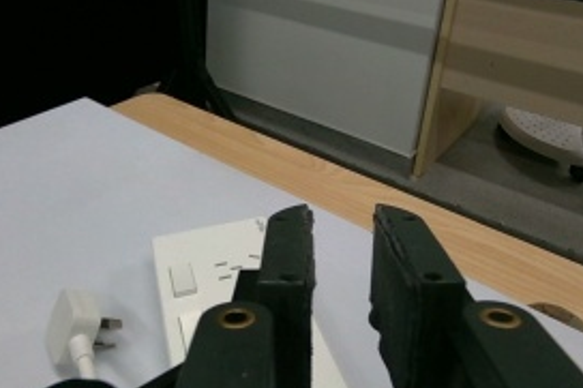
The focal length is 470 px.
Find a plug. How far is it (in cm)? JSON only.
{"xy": [76, 322], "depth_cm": 25.7}
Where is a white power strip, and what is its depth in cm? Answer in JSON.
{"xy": [202, 256], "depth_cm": 31.7}
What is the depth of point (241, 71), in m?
1.77
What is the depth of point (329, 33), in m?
1.50
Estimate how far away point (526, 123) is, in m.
1.68
